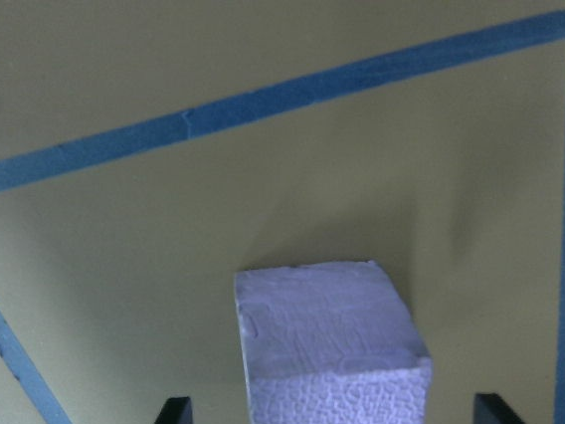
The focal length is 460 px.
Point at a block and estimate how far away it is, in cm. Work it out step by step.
Position in the image: (337, 362)
Edges: (247, 382), (431, 363)
Size in pixels = sqrt((431 - 247)^2 + (382 - 363)^2) = 185 px
True size: about 5.3 cm
Depth = focal length * true size / size in pixels = 460 * 5.3 / 185 = 13.2 cm
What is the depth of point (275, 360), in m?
0.13
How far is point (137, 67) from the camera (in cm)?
14.9
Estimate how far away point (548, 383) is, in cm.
23.7
